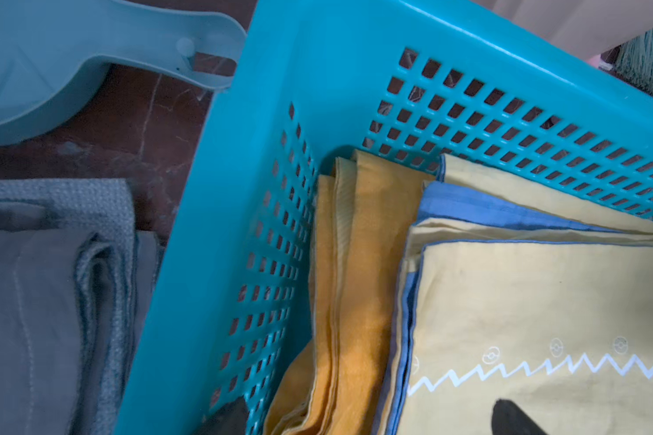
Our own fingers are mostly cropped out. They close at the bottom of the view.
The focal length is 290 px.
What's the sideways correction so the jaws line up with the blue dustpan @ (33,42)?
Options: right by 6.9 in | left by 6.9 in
left by 6.9 in
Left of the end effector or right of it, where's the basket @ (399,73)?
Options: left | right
right
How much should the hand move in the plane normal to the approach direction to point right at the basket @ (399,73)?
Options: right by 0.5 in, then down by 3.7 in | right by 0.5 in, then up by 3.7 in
right by 0.5 in, then up by 3.7 in
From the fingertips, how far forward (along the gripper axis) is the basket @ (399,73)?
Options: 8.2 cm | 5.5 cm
8.2 cm
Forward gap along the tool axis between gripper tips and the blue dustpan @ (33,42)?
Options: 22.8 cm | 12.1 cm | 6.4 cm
12.1 cm
